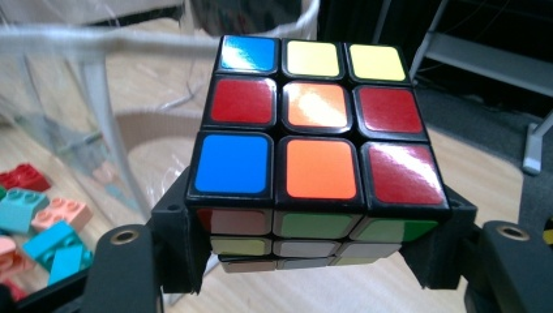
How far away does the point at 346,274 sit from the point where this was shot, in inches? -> 10.4 in
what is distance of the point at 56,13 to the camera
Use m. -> 0.238 m
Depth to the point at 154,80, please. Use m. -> 0.488 m
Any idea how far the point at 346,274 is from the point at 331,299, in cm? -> 2.8 cm
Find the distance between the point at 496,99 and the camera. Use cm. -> 192.3 cm
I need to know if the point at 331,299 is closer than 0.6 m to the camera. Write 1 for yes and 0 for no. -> 1
